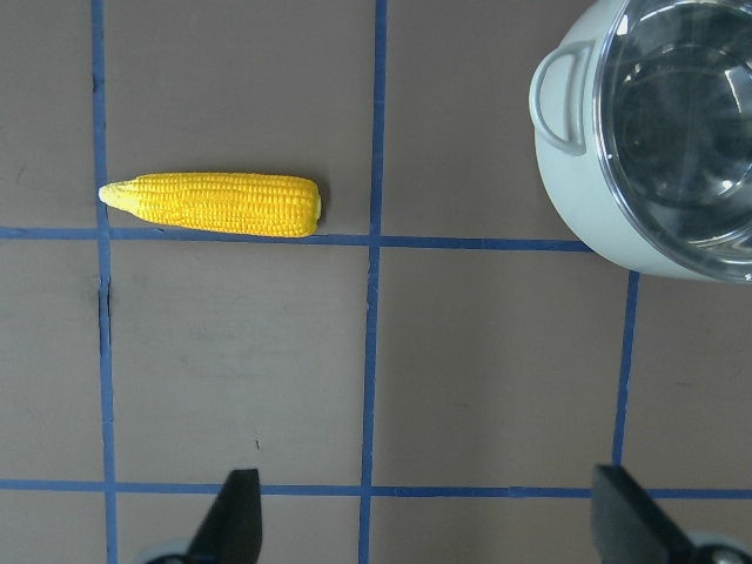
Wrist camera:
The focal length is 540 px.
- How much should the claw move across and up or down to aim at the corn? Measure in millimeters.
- Left: 134 millimeters, up: 93 millimeters.
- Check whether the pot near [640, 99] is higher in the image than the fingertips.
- Yes.
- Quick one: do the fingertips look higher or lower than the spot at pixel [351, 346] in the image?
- Lower.
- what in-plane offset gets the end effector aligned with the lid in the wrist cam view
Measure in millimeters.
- Right: 228 millimeters, up: 198 millimeters.
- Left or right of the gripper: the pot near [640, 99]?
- Right.
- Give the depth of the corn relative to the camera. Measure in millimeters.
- Approx. 437 millimeters.
